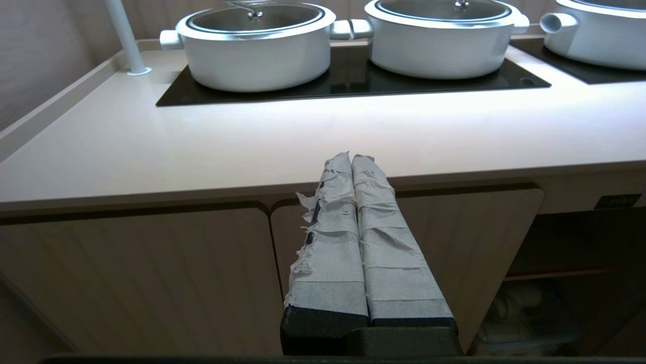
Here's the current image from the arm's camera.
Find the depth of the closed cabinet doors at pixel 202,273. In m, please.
0.49m
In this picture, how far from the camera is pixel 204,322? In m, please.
0.57m
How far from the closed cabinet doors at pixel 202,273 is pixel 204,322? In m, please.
0.14m
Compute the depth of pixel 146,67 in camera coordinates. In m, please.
0.78m
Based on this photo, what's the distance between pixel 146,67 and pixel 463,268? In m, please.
0.82m
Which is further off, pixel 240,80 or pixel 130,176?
pixel 240,80
